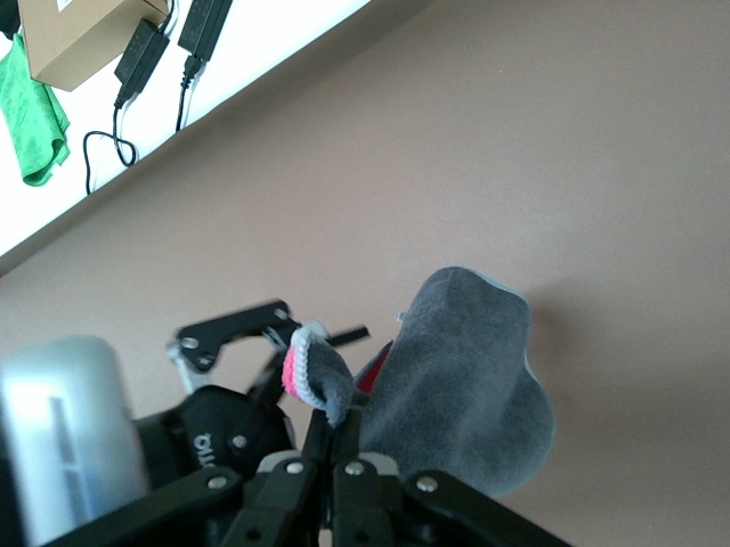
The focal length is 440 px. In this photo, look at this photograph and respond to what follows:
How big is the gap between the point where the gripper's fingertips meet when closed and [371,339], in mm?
381

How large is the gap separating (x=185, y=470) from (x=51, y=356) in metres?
0.074

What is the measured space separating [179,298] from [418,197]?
0.422 meters

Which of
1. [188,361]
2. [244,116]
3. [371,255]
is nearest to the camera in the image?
[188,361]

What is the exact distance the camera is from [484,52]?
482mm

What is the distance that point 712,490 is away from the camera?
38.7 cm

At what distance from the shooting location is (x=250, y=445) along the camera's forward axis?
0.187m

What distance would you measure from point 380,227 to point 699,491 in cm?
40.5

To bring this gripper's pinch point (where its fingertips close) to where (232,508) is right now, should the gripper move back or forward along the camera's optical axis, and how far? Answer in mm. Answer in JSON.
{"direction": "back", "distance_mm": 58}

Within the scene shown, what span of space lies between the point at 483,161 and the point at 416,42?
0.169m

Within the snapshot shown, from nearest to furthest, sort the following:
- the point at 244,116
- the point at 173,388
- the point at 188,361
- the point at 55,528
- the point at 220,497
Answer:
the point at 220,497 < the point at 55,528 < the point at 188,361 < the point at 244,116 < the point at 173,388

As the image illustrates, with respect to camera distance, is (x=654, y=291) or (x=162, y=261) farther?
(x=162, y=261)

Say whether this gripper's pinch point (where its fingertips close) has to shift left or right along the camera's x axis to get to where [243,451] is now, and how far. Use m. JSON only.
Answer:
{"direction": "left", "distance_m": 0.042}

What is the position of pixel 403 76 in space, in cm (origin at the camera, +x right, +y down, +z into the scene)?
(4.2, -23.8, 52.6)

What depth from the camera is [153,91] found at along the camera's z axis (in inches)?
28.85

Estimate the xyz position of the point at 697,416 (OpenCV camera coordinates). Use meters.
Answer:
(0.295, 0.127, 0.392)

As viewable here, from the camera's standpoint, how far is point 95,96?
2.649 ft

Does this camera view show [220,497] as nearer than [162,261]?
Yes

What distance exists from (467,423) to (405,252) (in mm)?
368

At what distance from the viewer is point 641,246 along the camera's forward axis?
413 millimetres

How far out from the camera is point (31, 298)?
907 millimetres

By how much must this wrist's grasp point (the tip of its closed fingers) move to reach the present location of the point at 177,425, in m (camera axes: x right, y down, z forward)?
(-0.069, 0.004, 0.021)

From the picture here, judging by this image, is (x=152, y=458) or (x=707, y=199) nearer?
(x=152, y=458)

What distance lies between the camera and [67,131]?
0.848 m

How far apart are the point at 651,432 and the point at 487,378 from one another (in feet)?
1.083

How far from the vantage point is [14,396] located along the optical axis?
0.120 metres

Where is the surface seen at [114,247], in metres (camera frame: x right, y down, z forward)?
(-0.450, -0.049, 0.780)
